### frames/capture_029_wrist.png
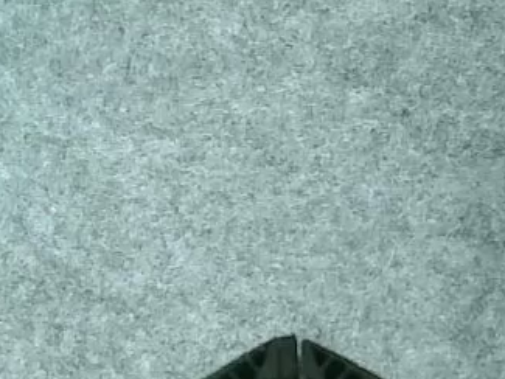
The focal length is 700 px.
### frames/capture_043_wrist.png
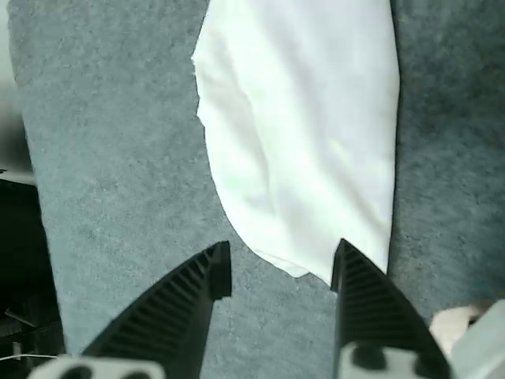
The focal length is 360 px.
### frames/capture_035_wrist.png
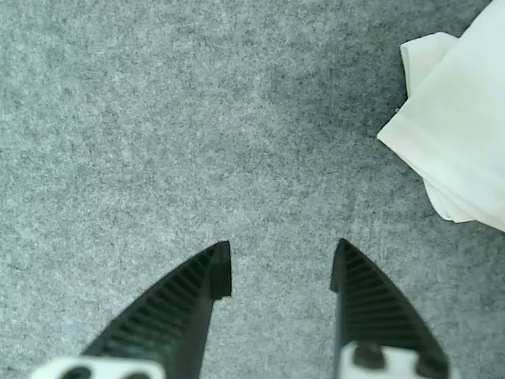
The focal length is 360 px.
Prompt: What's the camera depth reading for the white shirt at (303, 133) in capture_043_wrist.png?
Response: 264 mm

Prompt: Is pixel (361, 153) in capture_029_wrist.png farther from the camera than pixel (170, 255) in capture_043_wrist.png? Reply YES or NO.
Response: NO

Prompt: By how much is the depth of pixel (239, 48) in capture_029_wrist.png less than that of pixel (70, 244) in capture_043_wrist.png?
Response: 207 mm

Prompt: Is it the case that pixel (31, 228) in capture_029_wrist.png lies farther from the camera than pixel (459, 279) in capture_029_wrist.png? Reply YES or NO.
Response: YES

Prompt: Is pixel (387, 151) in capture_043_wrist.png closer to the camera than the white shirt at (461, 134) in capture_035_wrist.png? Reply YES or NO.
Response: NO

